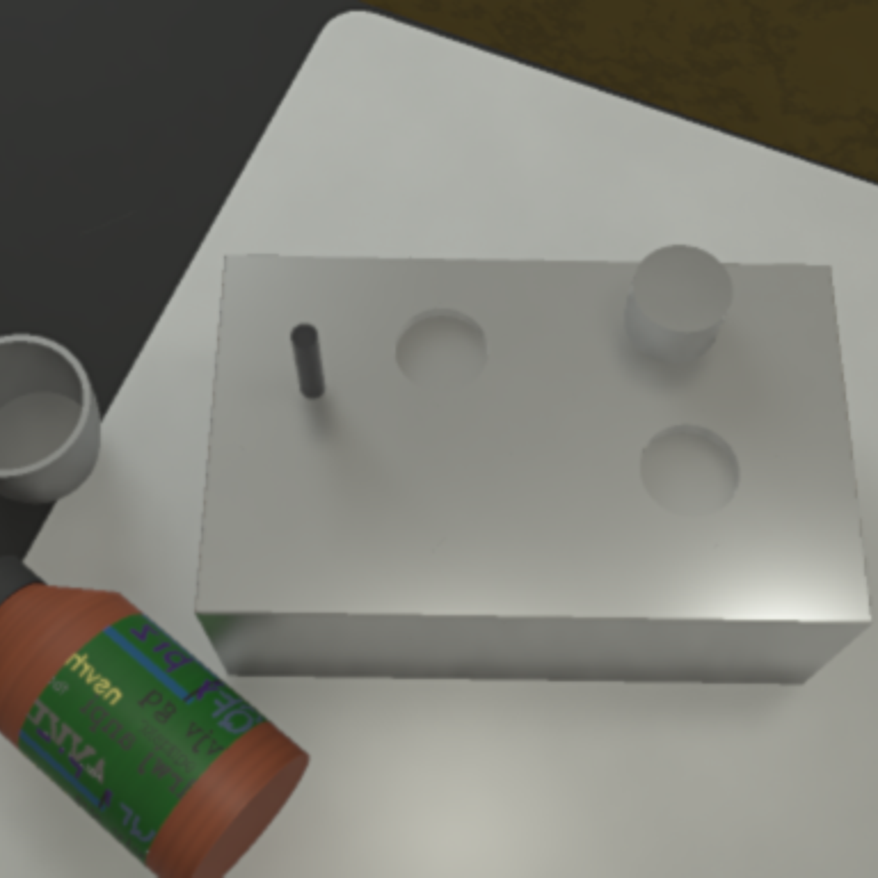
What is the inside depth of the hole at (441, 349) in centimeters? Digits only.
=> 0.5
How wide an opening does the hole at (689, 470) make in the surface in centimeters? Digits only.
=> 2.9
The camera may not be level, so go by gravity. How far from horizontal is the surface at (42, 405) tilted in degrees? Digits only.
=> 1
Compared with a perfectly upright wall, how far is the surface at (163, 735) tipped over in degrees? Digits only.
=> 84
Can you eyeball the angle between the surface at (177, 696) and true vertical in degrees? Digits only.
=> 60
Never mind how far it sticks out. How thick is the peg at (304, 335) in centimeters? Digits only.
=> 0.8
